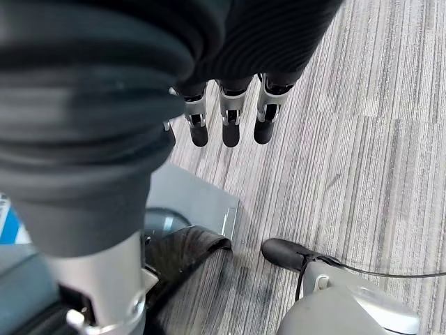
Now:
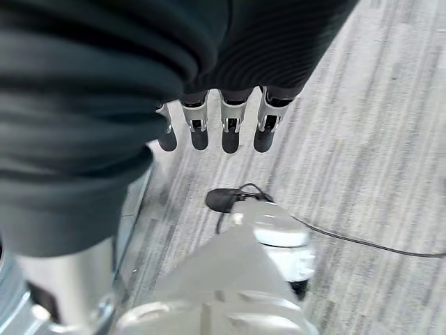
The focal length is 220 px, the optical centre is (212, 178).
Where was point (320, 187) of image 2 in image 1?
[439, 236]
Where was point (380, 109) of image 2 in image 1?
out of view
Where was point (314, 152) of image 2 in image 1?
[426, 198]
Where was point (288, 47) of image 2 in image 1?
on the gripper
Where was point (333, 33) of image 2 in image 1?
on the gripper
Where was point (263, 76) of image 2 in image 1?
on the gripper
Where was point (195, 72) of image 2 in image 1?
on the gripper
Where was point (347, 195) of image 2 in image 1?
out of view
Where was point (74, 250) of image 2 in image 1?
on the gripper
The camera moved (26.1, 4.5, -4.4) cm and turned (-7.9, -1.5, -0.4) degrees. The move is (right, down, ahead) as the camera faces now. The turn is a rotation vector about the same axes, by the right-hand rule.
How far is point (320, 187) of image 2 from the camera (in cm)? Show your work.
Match in image 1: (439, 236)
Lens distortion: small
Without the rotation = (439, 236) rotated by (7.9, 1.5, 0.4) degrees = (444, 207)
Disparity in x = 444 - 320 = 124 px
Pixels from centre = 444 - 212 = 232 px
Depth = (focal length * move right - pixels from centre * move ahead) / disparity = (220 * 26.1 - 232 * (-4.4)) / 124 = (5742 - (-1020.8)) / 124 = 6762.8 / 124 = 54.5 cm
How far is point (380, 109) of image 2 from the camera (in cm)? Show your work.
Match in image 1: out of view, so can't triangulate
Estimated depth ≈ 51.4 cm
